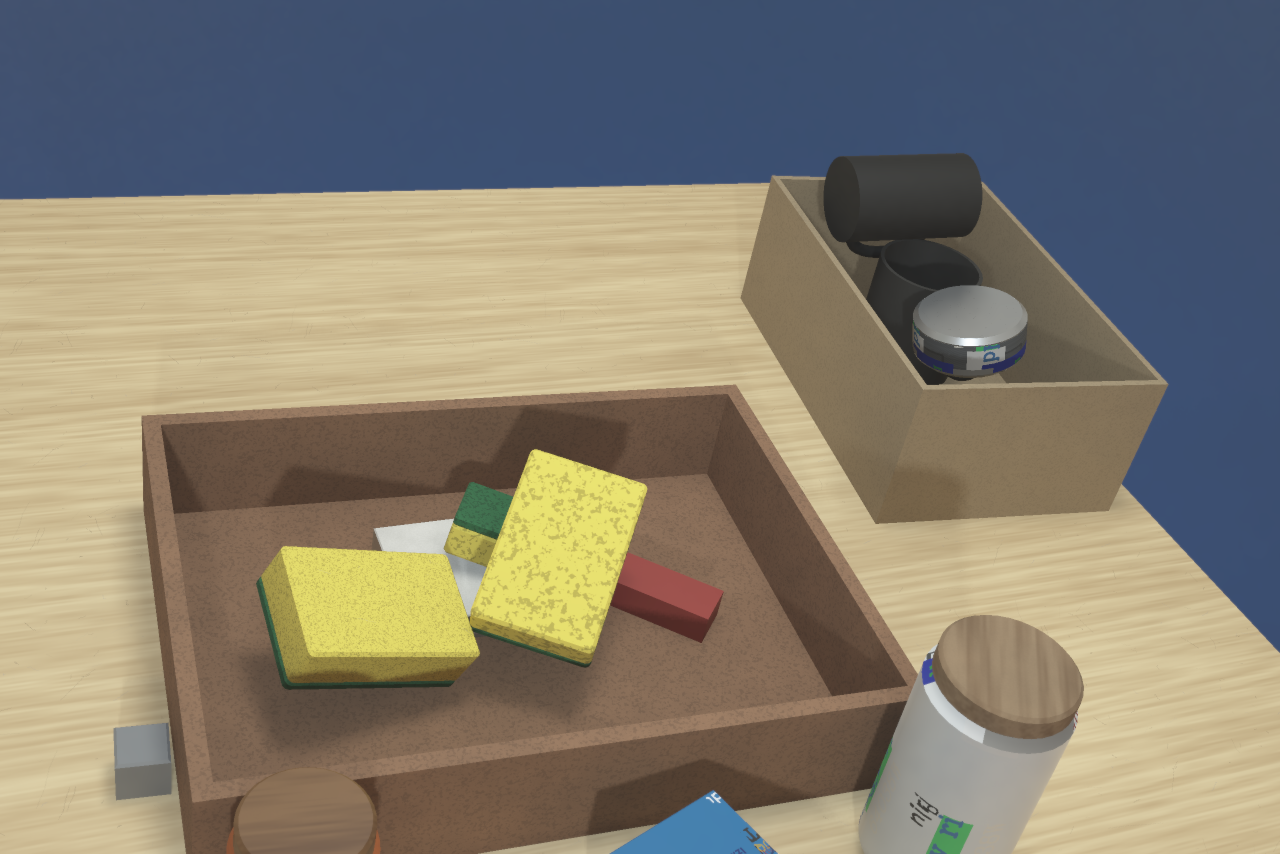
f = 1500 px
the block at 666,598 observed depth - 37.2in
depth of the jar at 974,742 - 29.3in
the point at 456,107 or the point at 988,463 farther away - the point at 456,107
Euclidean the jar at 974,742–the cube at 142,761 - 16.6in
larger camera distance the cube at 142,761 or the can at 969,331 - the can
